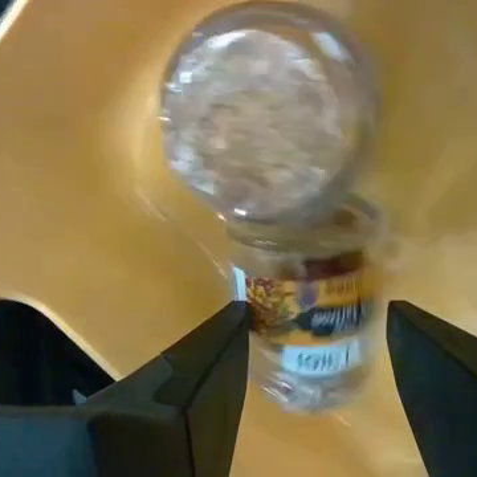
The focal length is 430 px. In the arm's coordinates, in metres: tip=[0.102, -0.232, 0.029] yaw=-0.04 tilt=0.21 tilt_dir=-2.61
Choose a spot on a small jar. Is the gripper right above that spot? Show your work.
Small jar: pixel (304, 330)
Spot straight below the gripper: (320, 317)
Offset right in the image ~ -0.004 m
Offset up in the image ~ -0.002 m
Image right, in the arm's axes = (cos(yaw), sin(yaw)) = (cos(-0.04), sin(-0.04)) = (0.999, -0.040)
Image up, in the arm's axes = (-sin(yaw), cos(yaw)) = (0.040, 0.999)
Move = offset right * image right + offset up * image up = -0.004 * (0.999, -0.040) + (-0.002) * (0.040, 0.999) = (-0.004, -0.002) m
New position = tip + move = (0.102, -0.232) + (-0.004, -0.002) = (0.098, -0.234) m
Distance to move = sqrt((-0.004)**2 + (-0.002)**2) = 0.004 m
Lined up (within 0.02 m)? 0.004 < 0.02, so yes
